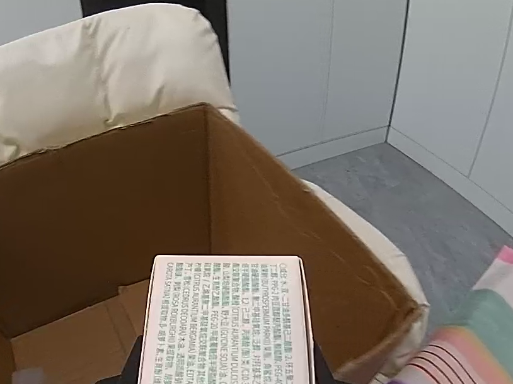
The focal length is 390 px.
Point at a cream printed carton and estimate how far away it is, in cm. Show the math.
Location: (228, 345)
Edge pixels: (141, 355), (313, 356)
Size in pixels = sqrt((313 - 141)^2 + (356 - 355)^2) = 172 px
Real size ≈ 4.3 cm
Depth = focal length * real size / size in pixels = 390 * 4.3 / 172 = 9.8 cm
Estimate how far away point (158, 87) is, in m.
0.483
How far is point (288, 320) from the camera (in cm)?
9.7
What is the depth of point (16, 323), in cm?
40.3
